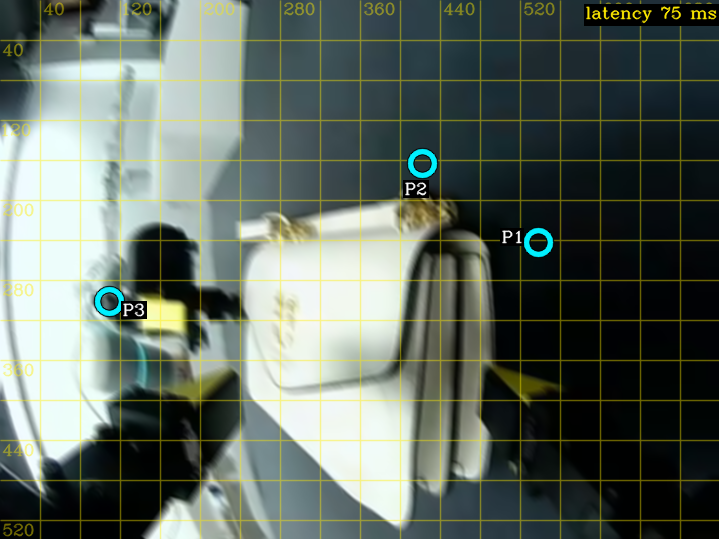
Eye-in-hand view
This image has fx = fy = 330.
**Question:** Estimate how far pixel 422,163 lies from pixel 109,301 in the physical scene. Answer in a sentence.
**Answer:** Measured point to point, pixel 109,301 and pixel 422,163 are 297 millimetres apart.

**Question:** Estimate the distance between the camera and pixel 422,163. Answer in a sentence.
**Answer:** The camera sees pixel 422,163 at a depth of 173 millimetres.

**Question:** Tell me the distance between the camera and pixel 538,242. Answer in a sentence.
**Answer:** The camera is separated from pixel 538,242 by 124 millimetres.

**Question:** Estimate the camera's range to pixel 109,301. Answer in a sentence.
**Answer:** Judging by eye, pixel 109,301 is 253 millimetres from the camera.

